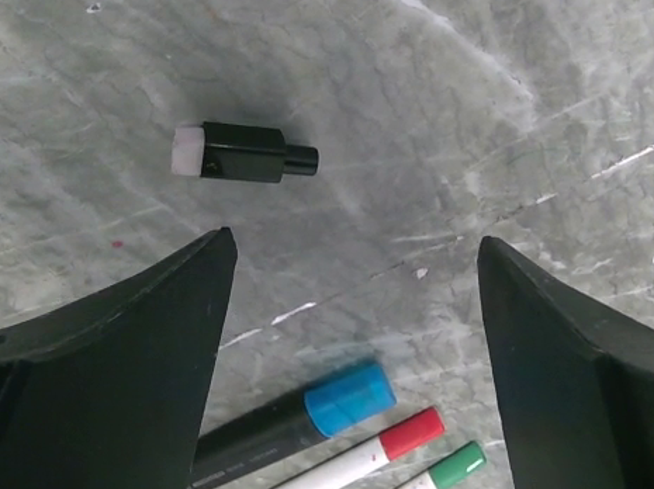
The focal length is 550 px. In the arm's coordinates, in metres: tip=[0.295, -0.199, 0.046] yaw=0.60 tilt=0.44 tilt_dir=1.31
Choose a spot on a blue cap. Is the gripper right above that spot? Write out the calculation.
Blue cap: at (356, 394)
Where the gripper would land: (322, 173)
Offset right in the picture ~ 0.005 m
Offset up in the picture ~ -0.099 m
Picture right, in the arm's axes = (cos(yaw), sin(yaw)) = (cos(0.60), sin(0.60)) = (0.825, 0.565)
Picture up, in the arm's axes = (-sin(yaw), cos(yaw)) = (-0.565, 0.825)
Move = offset right * picture right + offset up * picture up = 0.005 * (0.825, 0.565) + (-0.099) * (-0.565, 0.825) = (0.060, -0.079) m
Target = tip + move = (0.295, -0.199) + (0.060, -0.079) = (0.355, -0.278) m
Length of the move = sqrt(0.060**2 + (-0.079)**2) = 0.099 m
Lined up (within 0.02 m)? 0.099 >= 0.02, so no
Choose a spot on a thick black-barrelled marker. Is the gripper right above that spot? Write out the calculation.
Thick black-barrelled marker: at (310, 415)
Where the gripper would land: (322, 173)
Offset right in the picture ~ -0.015 m
Offset up in the picture ~ -0.105 m
Picture right, in the arm's axes = (cos(yaw), sin(yaw)) = (cos(0.60), sin(0.60)) = (0.825, 0.565)
Picture up, in the arm's axes = (-sin(yaw), cos(yaw)) = (-0.565, 0.825)
Move = offset right * picture right + offset up * picture up = -0.015 * (0.825, 0.565) + (-0.105) * (-0.565, 0.825) = (0.047, -0.095) m
Target = tip + move = (0.295, -0.199) + (0.047, -0.095) = (0.342, -0.294) m
Length of the move = sqrt(0.047**2 + (-0.095)**2) = 0.106 m
Lined up (within 0.02 m)? 0.106 >= 0.02, so no
